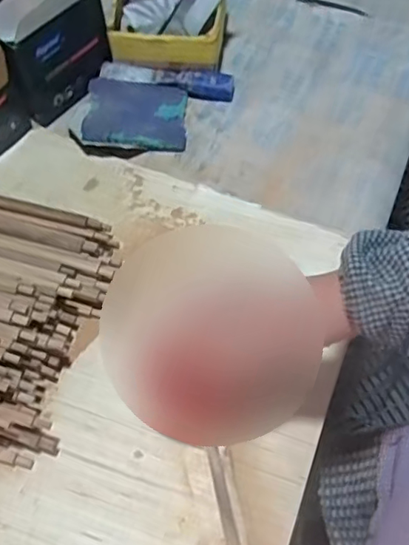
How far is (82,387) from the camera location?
1.729 feet

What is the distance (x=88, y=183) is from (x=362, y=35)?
0.421 meters

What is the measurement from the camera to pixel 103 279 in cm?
55.2

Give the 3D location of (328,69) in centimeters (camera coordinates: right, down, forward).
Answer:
(16.2, -26.3, 73.5)

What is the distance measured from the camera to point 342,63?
0.737 m

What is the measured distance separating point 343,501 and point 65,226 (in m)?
0.400

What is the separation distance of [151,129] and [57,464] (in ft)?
1.295

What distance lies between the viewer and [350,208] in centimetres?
61.7

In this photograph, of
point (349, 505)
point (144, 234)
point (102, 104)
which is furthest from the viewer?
point (102, 104)

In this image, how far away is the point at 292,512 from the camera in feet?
1.502

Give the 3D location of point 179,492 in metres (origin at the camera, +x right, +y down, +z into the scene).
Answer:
(-0.022, 0.192, 0.471)

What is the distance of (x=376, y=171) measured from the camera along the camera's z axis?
2.103 ft

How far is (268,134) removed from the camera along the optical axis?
26.62 inches

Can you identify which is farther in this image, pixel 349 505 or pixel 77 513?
pixel 349 505

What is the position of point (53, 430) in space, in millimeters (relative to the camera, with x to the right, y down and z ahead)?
(-139, 146, 505)

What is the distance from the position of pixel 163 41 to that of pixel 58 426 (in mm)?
462

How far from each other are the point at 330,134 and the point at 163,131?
200mm

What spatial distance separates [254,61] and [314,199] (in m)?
0.242

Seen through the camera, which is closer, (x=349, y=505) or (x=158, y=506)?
(x=158, y=506)

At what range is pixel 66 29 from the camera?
2.110 ft

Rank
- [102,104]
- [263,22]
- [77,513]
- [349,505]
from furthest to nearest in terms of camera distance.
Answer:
[263,22]
[102,104]
[349,505]
[77,513]

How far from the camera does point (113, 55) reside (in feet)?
2.308

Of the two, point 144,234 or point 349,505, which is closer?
point 349,505
